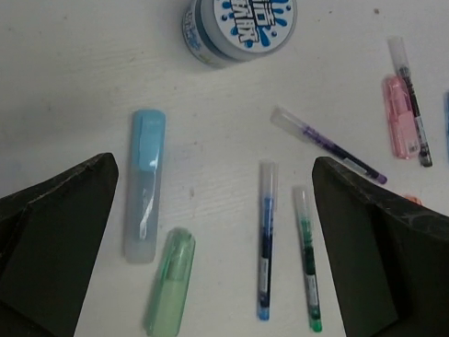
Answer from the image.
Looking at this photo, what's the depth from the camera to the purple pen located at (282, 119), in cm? I'd say 32.6 cm.
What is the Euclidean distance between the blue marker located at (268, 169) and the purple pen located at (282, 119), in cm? Somewhere around 4.7 cm.
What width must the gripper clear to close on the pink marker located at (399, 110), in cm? Maybe 2.6 cm.
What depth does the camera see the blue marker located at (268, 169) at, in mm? It's about 322 mm away.
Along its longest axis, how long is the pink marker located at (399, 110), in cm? About 8.5 cm.
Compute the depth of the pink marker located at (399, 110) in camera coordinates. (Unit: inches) 14.2 in or so.
